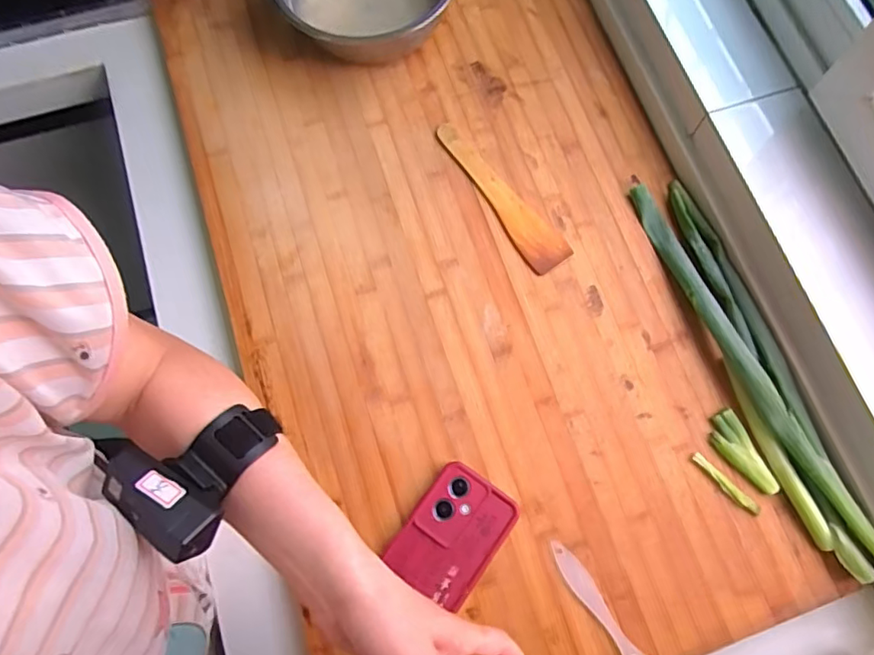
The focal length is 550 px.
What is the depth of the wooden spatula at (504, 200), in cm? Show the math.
Edge pixels: (448, 123), (555, 267)
Real span ≈ 18.7 cm
Span in the image = √((555 - 448)² + (267 - 123)²) = 179 px
Distance = focal length · real span / span in the image = 550 · 18.7 / 179 = 57.5 cm
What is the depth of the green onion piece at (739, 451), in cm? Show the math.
Edge pixels: (719, 410), (770, 495)
Real span ≈ 9.2 cm
Span in the image = √((770 - 719)² + (495 - 410)²) = 99 px
Distance = focal length · real span / span in the image = 550 · 9.2 / 99 = 51.1 cm
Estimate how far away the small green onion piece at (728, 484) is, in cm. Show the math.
Edge pixels: (691, 455), (758, 514)
Real span ≈ 8.2 cm
Span in the image = √((758 - 691)² + (514 - 455)²) = 89 px
Distance = focal length · real span / span in the image = 550 · 8.2 / 89 = 50.7 cm
